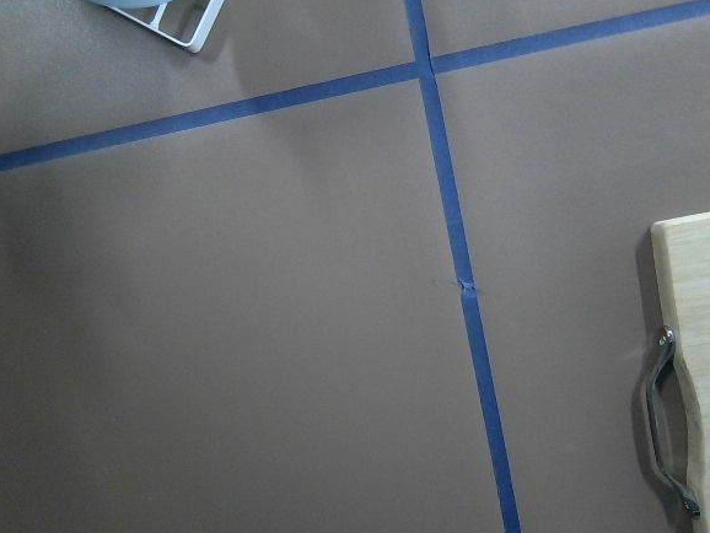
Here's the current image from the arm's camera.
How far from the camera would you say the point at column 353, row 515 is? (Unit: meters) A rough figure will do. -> 0.36 meters
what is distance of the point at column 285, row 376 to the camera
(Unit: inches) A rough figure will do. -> 14 inches
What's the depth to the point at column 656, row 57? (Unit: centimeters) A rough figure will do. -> 33 centimeters
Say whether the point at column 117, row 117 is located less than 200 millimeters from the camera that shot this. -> nope
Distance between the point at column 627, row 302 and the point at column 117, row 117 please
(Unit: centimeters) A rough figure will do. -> 33 centimeters
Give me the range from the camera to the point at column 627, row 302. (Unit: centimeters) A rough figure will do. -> 34 centimeters
